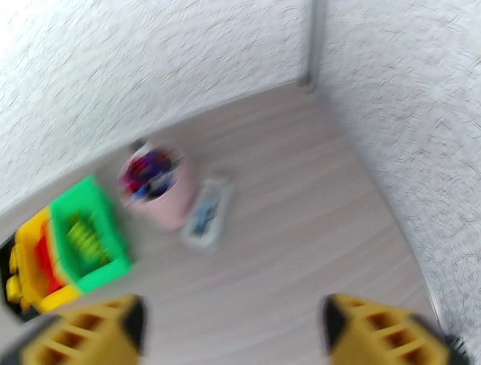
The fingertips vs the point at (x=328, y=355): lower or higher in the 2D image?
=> higher
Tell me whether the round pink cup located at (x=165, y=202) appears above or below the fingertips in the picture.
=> above
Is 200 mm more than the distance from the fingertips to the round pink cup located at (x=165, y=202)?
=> no
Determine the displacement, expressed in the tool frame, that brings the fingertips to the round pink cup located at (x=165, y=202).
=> left: 106 mm, then down: 96 mm, then forward: 243 mm
